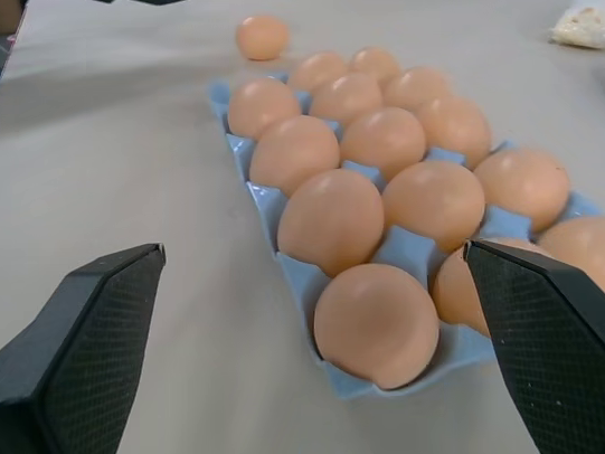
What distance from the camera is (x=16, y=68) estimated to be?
0.385 metres

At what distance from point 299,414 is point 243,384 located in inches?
0.91

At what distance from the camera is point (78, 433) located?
6.2 centimetres

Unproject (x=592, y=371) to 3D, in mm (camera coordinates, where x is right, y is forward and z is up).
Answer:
(41, 63, -21)

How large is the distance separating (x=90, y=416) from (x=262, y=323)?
0.388 ft

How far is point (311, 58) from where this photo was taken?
295mm

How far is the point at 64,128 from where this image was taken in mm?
304

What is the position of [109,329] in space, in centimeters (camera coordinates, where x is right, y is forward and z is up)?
(-3.2, 7.2, -1.7)

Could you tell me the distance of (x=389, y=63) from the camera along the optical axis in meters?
0.310

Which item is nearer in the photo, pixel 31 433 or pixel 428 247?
pixel 31 433

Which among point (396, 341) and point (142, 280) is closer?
point (142, 280)

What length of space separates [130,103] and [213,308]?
0.217 m

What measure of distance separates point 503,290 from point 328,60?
9.37 inches

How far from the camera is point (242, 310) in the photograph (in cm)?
18.6

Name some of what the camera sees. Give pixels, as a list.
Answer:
- carton (280, 205)

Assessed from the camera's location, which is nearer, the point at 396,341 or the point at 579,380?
the point at 579,380

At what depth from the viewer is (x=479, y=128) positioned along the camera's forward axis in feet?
0.762

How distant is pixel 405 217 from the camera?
18.0cm
